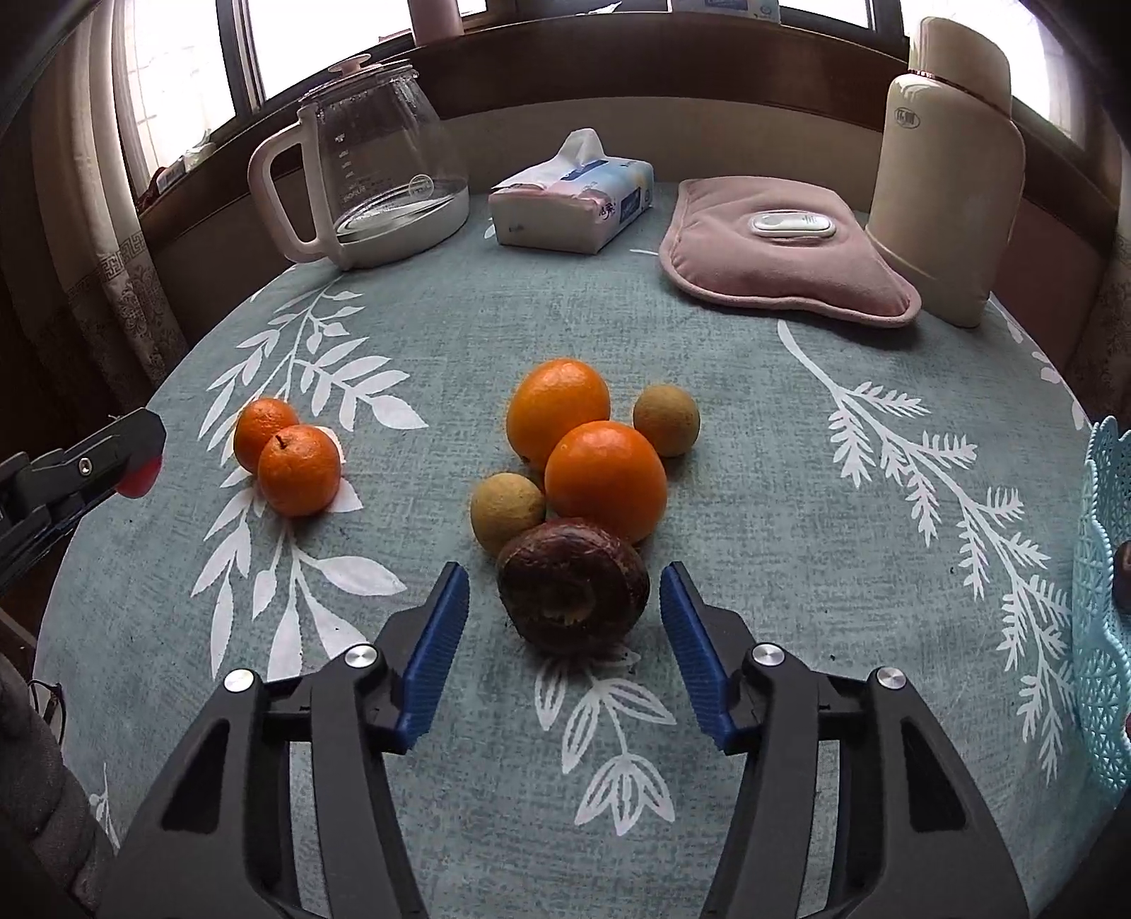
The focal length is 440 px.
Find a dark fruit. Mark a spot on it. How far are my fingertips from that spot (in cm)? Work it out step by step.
Where the fingertips would meet: pixel (564, 583), depth ≈ 12.9 cm
Dark fruit: pixel (571, 582), depth ≈ 11.1 cm
Forward = object depth - fingertip depth = 11.1 - 12.9 = -1.8 cm
Right of the fingertips ≈ 0.2 cm
Down from the fingertips ≈ -0.6 cm
Straight-line distance = sqrt(forward^2 + right^2 + down^2) = sqrt((-1.8)^2 + 0.2^2 + (-0.6)^2) = 1.9 cm
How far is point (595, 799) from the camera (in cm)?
9.4
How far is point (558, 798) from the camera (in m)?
0.10
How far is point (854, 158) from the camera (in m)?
0.33
